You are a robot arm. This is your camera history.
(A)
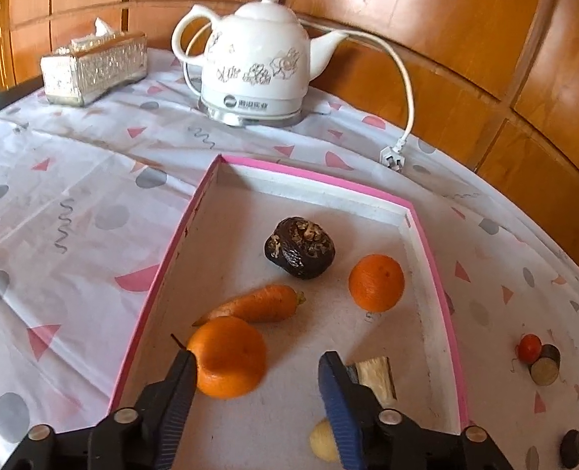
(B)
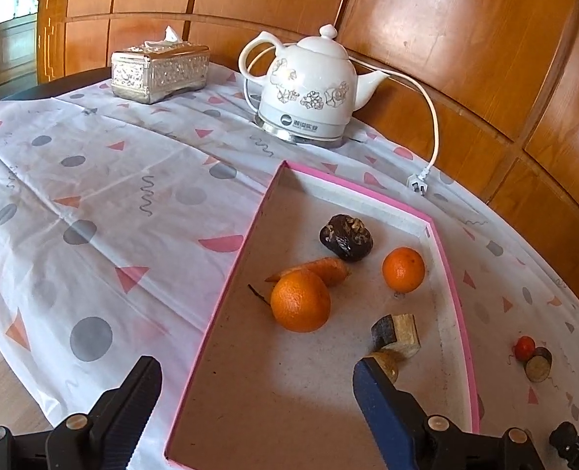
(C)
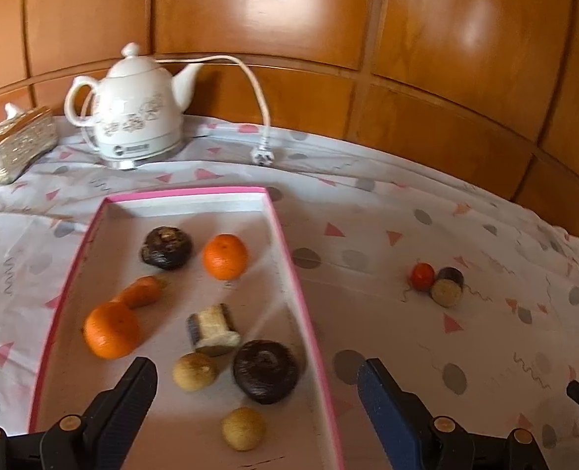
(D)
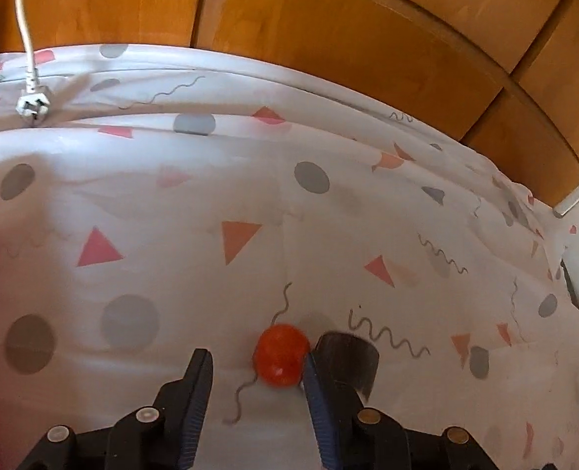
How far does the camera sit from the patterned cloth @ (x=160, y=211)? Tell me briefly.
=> I'd say 17.3 cm.
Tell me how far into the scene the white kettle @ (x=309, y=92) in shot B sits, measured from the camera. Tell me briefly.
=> About 40.7 cm from the camera.
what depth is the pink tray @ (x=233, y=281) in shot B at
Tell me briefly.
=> I'd say 19.6 cm.
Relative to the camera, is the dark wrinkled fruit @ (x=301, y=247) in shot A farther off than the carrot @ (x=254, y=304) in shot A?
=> Yes.
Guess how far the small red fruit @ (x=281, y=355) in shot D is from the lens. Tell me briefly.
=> Maybe 12.8 cm.
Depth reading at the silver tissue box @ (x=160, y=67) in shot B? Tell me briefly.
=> Its depth is about 44.3 cm.
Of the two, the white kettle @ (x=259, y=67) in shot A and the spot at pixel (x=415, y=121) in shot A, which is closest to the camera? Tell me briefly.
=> The white kettle @ (x=259, y=67) in shot A is nearer the lens.
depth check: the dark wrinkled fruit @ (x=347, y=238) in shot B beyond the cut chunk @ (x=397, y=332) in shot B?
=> Yes.
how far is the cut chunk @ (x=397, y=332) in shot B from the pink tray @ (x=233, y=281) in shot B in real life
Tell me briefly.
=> 11.6 cm or so.
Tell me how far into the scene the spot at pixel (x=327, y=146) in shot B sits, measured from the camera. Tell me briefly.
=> 48.1 cm, roughly.
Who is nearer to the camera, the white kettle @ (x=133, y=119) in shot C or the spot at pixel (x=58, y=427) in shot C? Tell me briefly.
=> The spot at pixel (x=58, y=427) in shot C sits closer.
